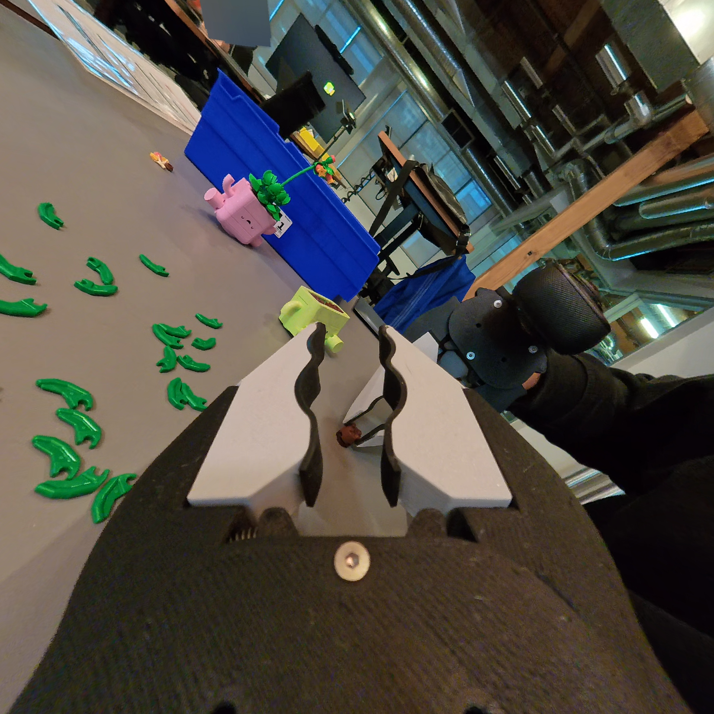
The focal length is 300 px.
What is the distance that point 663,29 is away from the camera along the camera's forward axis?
5.571 feet

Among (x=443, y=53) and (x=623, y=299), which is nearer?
(x=623, y=299)

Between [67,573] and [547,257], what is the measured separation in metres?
6.10

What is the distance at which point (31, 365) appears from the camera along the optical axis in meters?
0.12

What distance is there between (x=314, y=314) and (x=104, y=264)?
6.13 inches

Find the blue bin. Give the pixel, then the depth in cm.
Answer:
(311, 227), 40.1 cm

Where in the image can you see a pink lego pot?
(241, 212)

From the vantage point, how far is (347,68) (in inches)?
194.37

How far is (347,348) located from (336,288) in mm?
96

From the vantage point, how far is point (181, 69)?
197.5 cm

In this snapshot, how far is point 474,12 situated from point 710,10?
9.697 ft

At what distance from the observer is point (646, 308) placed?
342.2cm

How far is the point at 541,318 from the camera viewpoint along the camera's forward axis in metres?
0.14

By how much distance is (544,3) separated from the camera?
118.07 inches

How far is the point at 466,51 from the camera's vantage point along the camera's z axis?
3.73 m

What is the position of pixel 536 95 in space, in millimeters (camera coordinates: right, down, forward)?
(2135, -3120, 3572)

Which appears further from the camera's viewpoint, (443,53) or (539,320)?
(443,53)

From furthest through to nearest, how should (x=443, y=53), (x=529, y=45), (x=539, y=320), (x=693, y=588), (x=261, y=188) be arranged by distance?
1. (x=443, y=53)
2. (x=529, y=45)
3. (x=261, y=188)
4. (x=693, y=588)
5. (x=539, y=320)

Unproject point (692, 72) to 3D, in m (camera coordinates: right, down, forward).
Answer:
(1.934, -1.642, 1.728)
